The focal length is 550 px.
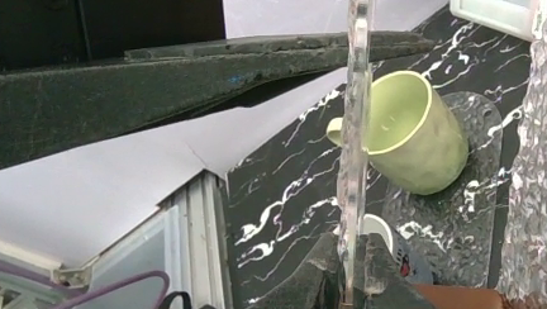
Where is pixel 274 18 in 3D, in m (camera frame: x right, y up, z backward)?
(0.004, 0.153, -0.635)

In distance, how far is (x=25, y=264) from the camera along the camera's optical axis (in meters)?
0.85

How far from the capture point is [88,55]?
157mm

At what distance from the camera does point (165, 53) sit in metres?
0.14

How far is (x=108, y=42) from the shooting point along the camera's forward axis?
16.0cm

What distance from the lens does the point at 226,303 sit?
62.9 cm

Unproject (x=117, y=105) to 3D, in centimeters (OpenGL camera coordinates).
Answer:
(-3.6, 1.1, -13.8)

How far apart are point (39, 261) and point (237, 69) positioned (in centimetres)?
81.0

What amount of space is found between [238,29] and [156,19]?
1.575 feet

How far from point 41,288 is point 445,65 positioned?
2.100 ft

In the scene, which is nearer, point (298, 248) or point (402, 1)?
point (298, 248)

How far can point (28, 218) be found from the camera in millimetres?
803

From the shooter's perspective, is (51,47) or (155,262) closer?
(51,47)

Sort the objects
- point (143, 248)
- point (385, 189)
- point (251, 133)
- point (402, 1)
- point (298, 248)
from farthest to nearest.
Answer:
1. point (143, 248)
2. point (251, 133)
3. point (402, 1)
4. point (298, 248)
5. point (385, 189)

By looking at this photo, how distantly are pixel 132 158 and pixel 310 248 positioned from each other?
0.29 metres

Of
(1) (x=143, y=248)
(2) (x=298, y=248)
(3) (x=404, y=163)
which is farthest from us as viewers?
(1) (x=143, y=248)

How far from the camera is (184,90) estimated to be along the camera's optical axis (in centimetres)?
13.9

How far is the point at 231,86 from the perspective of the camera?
139mm

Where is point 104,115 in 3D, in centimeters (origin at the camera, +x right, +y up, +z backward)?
(-3.8, 0.9, -13.8)

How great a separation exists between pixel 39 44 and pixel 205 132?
592 mm

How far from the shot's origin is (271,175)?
2.275 feet

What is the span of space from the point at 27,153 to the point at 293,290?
0.237 feet

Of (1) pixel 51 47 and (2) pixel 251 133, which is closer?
(1) pixel 51 47
